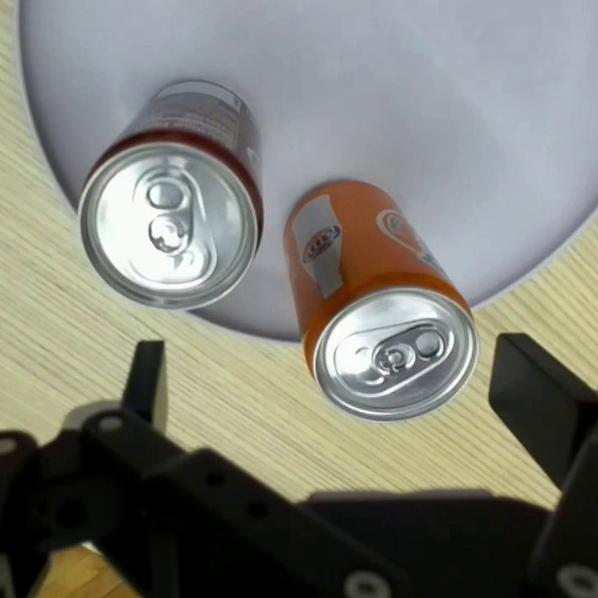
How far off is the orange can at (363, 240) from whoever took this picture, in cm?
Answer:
21.7
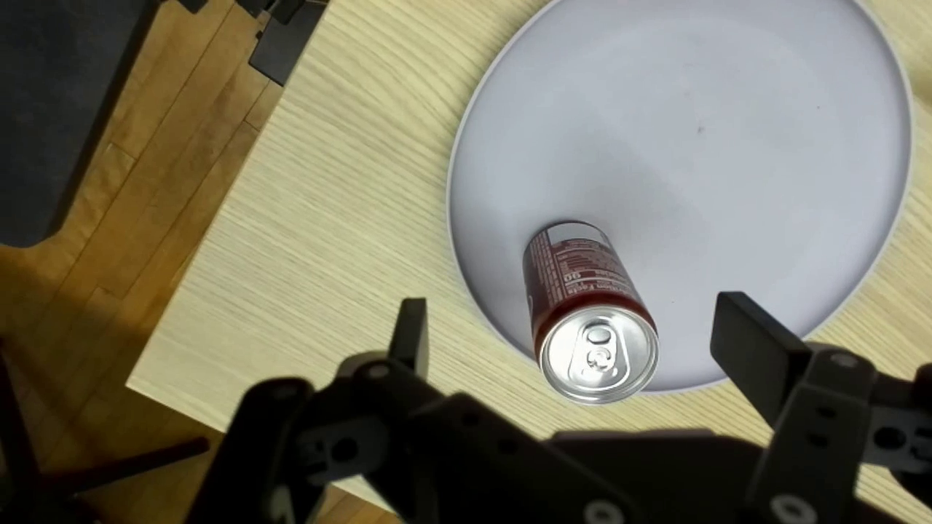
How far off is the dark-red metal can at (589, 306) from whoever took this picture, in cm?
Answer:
23.1
